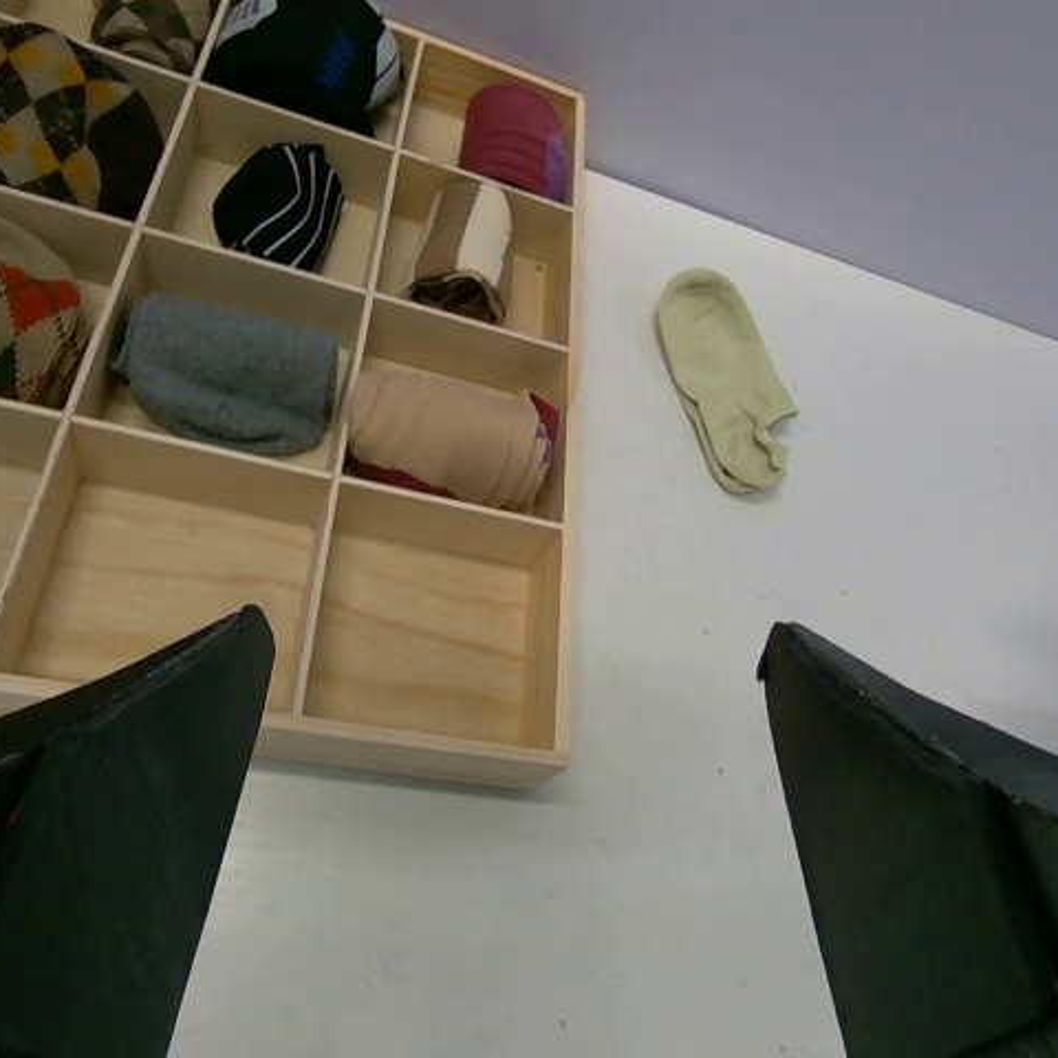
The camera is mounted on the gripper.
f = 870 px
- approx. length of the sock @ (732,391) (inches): 5.9
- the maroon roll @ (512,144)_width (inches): 2.5
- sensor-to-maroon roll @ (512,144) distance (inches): 20.2
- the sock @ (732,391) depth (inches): 21.6
